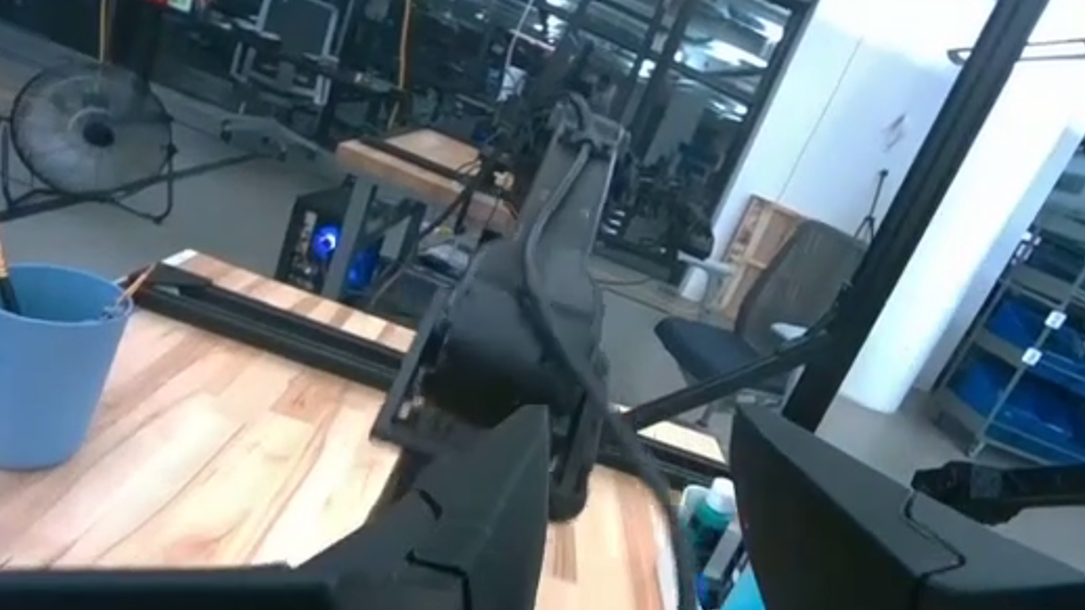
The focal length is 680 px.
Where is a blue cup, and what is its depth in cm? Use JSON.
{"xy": [45, 351], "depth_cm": 41.6}
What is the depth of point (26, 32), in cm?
416.9
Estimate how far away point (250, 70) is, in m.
4.288
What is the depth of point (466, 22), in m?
4.357
